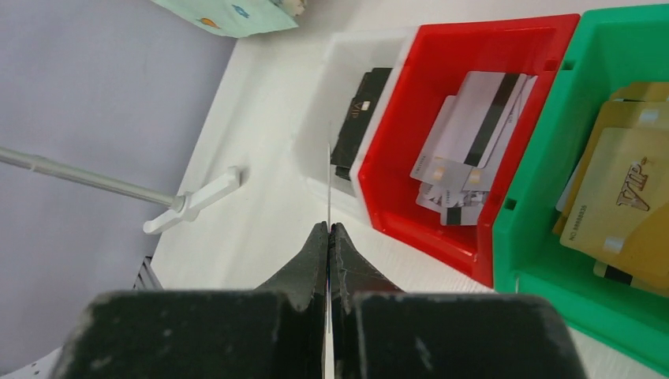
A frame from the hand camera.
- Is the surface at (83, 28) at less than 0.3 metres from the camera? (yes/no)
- No
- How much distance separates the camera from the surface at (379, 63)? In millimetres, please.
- 381 millimetres
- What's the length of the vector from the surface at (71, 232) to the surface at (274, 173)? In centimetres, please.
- 50.3 centimetres
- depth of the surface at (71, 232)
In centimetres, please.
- 70.2 centimetres
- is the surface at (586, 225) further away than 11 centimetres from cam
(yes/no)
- Yes
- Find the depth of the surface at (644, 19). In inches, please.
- 7.1 inches
